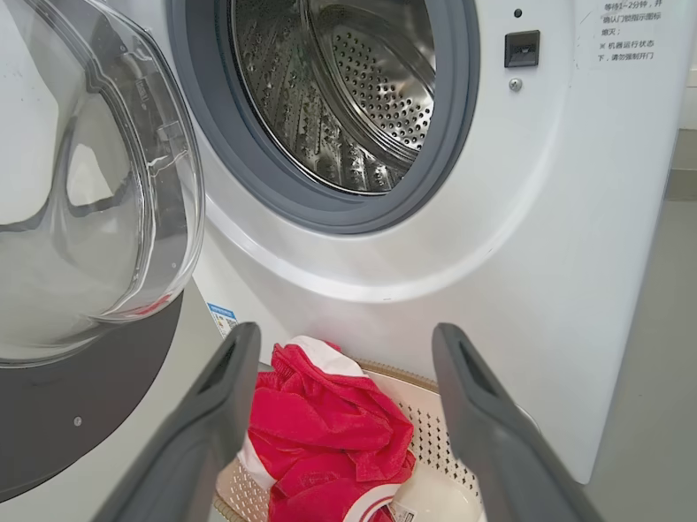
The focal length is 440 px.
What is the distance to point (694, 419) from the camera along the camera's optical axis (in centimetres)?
54.0

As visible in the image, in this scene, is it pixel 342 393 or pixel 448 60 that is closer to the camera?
pixel 448 60

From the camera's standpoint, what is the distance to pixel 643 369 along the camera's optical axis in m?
0.616

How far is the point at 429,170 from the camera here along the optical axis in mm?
380

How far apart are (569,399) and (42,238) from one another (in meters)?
0.454

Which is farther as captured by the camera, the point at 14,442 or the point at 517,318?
the point at 517,318

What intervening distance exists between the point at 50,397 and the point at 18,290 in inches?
4.11

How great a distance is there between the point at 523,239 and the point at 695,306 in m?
0.544

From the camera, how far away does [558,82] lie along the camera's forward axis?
11.47 inches

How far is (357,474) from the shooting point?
452 millimetres

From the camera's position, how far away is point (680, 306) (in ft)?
2.299

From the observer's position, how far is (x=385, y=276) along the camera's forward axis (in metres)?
0.483

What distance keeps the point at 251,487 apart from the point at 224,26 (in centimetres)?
51.8

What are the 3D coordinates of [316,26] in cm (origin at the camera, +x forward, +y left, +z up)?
(70.3, 5.3, 38.2)

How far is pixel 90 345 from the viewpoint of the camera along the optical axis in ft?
1.100

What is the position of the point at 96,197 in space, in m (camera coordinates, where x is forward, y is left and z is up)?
(0.289, 0.172, 0.044)

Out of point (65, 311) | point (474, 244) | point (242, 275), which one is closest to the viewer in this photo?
point (65, 311)

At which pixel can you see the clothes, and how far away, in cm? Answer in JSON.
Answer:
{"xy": [324, 443], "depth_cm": 45.5}
